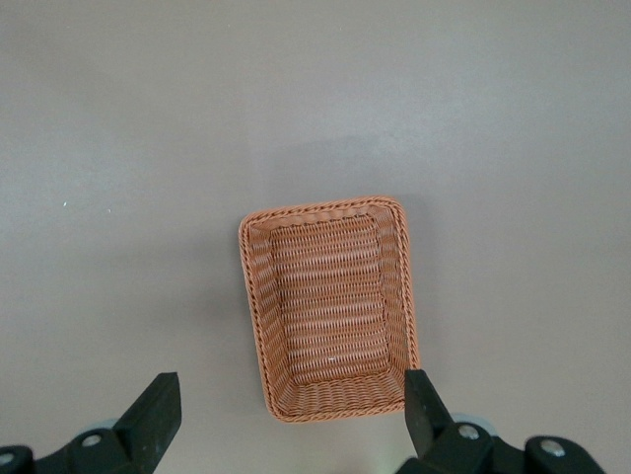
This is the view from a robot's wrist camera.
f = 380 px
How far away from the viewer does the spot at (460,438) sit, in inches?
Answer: 4.0 in.
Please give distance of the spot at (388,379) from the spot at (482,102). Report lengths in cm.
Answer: 46.5 cm.
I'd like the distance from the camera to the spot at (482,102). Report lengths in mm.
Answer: 572 mm.
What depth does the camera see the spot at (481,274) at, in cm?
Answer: 61.6 cm.
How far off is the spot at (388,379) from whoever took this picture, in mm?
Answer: 637 mm.
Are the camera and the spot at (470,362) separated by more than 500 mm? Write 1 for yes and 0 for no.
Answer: 1
